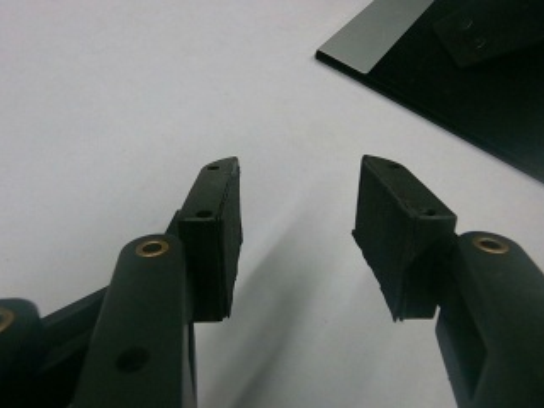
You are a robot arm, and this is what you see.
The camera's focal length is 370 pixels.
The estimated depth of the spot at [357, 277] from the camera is 13.0cm.
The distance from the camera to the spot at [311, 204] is 14.4cm.
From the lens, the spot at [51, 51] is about 17.1cm away.
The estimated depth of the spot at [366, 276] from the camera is 13.0cm.
